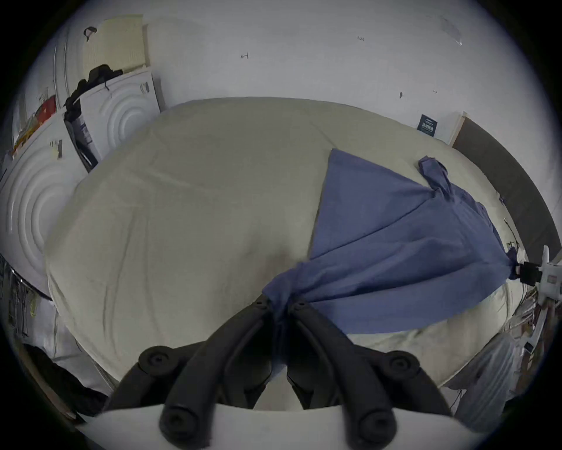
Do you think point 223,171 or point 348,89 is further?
point 348,89

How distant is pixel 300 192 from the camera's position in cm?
23.9

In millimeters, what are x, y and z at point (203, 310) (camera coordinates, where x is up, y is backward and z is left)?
(-84, -141, 78)

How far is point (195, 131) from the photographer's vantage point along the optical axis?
0.385 m

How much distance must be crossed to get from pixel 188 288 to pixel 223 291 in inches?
1.61

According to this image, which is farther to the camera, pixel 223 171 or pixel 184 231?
pixel 223 171

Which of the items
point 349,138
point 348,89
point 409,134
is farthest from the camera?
point 348,89

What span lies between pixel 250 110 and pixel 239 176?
42.9cm

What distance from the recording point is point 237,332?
0.217 feet

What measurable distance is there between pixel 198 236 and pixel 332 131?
1.398ft

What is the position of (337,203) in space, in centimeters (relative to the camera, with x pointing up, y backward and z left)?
(3.1, -22.3, -7.8)

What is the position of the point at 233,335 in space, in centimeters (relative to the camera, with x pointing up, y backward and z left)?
(-5.1, -6.4, 2.2)

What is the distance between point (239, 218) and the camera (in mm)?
208

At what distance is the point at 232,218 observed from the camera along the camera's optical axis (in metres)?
0.208

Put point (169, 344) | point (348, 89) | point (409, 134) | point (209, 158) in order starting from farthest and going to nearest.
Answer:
point (348, 89) > point (409, 134) > point (209, 158) > point (169, 344)

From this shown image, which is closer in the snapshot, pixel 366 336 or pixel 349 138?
pixel 366 336

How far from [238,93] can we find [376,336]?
121.4 centimetres

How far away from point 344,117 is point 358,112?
0.276m

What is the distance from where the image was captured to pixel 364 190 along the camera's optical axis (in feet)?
0.777

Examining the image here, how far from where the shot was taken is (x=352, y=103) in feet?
2.584

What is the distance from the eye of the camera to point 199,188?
0.239 metres

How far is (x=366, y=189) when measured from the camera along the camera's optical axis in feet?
0.784

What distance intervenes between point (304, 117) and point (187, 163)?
1.328 feet
